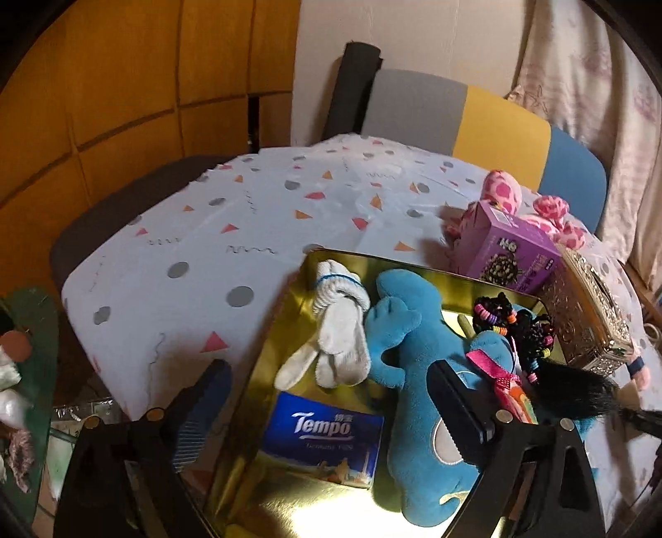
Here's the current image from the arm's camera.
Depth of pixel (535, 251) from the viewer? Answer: Approx. 21.6 cm.
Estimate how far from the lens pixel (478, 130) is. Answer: Approx. 68.6 cm.
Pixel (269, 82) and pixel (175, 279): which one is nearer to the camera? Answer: Pixel (175, 279).
